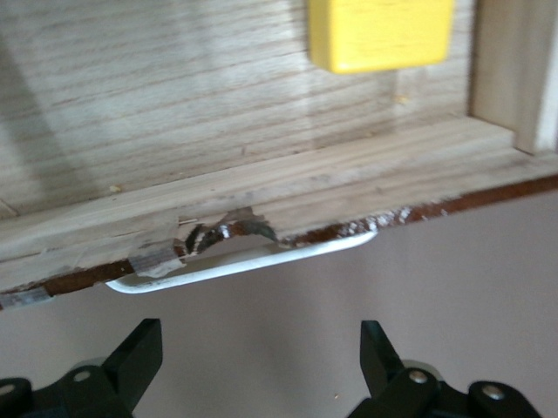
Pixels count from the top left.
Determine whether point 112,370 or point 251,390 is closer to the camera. point 112,370
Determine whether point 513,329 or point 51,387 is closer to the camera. point 51,387
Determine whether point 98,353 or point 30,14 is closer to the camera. point 30,14
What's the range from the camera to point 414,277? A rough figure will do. 15 in
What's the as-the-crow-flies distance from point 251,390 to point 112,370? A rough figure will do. 14 in
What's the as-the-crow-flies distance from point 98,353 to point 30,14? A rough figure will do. 14 in
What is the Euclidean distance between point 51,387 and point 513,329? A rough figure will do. 19 in
